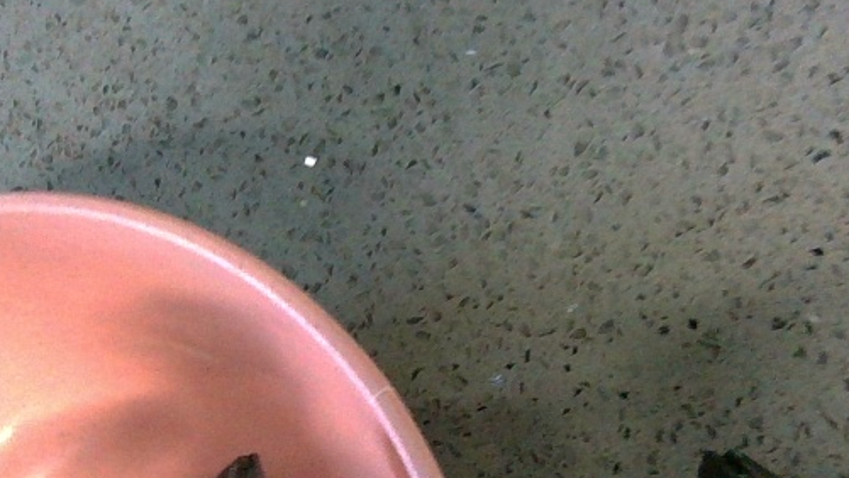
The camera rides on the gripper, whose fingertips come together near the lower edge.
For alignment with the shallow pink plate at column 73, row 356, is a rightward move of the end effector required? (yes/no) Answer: No.
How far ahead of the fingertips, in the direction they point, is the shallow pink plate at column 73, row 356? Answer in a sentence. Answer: Only counting the approach direction, the shallow pink plate at column 73, row 356 is forward of the fingertip plane by 0.029 m.
